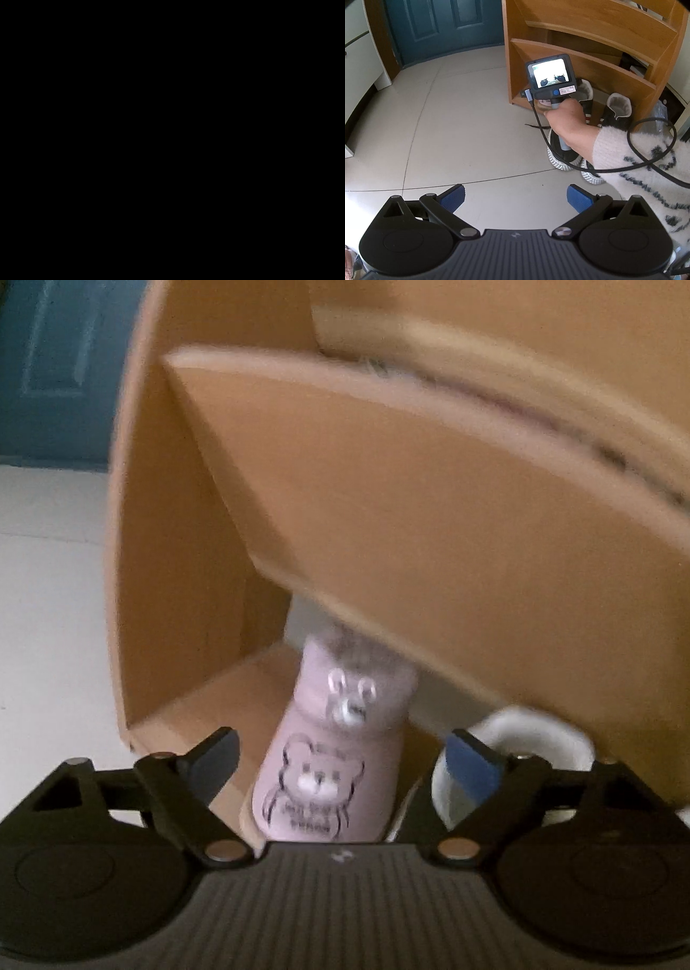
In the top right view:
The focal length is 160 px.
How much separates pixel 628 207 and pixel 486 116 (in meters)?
0.47

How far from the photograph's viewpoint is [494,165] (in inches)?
15.08

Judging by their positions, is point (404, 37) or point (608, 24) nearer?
point (608, 24)

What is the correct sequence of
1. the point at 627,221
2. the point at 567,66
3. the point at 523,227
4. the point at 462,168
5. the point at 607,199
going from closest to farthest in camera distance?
the point at 627,221, the point at 607,199, the point at 567,66, the point at 523,227, the point at 462,168

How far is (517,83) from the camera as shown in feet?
1.65

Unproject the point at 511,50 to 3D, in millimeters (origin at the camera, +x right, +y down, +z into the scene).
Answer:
(-14, -278, 396)

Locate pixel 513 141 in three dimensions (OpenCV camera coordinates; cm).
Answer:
(-0.8, -1.7, 42.8)

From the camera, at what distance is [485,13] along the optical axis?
0.80 meters

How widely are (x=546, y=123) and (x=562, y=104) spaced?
8.11 inches

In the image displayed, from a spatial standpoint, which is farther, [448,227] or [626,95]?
[626,95]

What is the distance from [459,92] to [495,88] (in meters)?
0.15

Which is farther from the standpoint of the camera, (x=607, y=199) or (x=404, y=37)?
(x=404, y=37)

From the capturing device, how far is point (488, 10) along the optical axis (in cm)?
78.5

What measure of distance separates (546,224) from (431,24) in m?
1.30

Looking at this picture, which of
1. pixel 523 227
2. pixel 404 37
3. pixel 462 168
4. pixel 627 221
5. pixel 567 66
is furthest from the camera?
pixel 404 37

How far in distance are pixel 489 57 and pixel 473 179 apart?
756 mm

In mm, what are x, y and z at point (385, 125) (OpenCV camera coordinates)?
(-562, -95, 510)

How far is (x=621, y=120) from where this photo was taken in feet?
1.14

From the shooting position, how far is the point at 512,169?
1.234 ft

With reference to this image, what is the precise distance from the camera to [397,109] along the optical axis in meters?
0.57

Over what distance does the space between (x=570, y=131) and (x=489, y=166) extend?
21.7cm

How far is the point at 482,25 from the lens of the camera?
2.828 feet

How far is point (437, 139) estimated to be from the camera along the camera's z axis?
0.44m
